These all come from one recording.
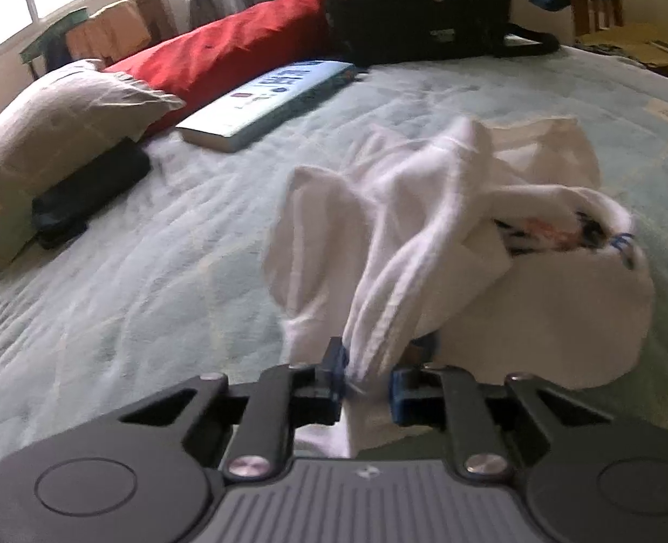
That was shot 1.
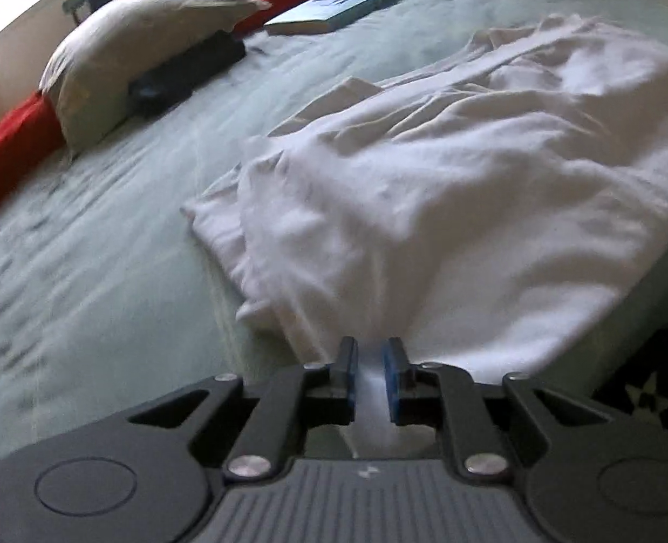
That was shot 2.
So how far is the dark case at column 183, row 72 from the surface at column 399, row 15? 13.6 inches.
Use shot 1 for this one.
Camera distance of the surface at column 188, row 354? 10.2 inches.
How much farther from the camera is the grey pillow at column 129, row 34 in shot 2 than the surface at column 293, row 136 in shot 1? 3.5 inches.
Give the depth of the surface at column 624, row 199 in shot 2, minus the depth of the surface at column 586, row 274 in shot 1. 1.1 inches.
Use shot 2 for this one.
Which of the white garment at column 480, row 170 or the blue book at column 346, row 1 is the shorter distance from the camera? The white garment.
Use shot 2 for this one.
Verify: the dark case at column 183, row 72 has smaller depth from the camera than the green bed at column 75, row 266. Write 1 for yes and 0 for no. 0
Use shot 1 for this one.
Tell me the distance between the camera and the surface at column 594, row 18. 37.7 inches.
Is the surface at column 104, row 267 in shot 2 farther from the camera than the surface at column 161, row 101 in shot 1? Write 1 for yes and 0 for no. 0
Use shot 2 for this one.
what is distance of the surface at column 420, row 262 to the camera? 7.1 inches.
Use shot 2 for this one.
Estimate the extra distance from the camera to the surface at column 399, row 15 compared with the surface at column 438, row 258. 12.6 inches.
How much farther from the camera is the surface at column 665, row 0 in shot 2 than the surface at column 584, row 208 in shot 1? 9.1 inches.
